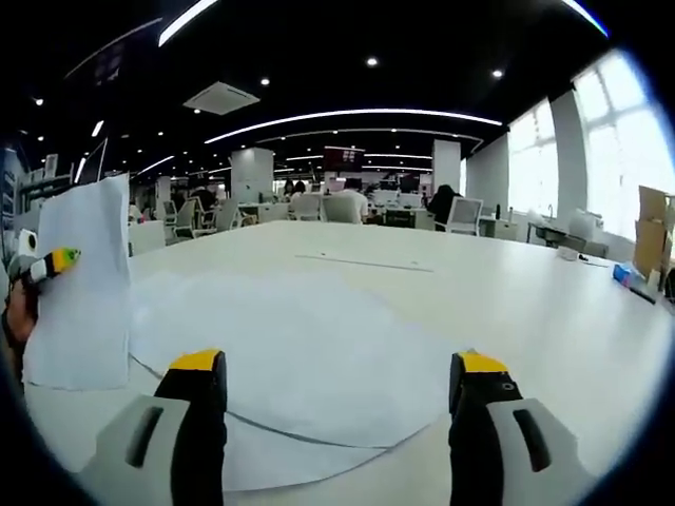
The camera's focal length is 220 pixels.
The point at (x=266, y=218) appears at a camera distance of 368 centimeters.
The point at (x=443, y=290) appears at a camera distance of 31 centimeters.
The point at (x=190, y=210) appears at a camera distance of 252 centimeters.
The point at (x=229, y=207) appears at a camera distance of 203 centimeters.
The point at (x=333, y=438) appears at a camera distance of 10 centimeters.
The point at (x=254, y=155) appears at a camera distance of 476 centimeters.
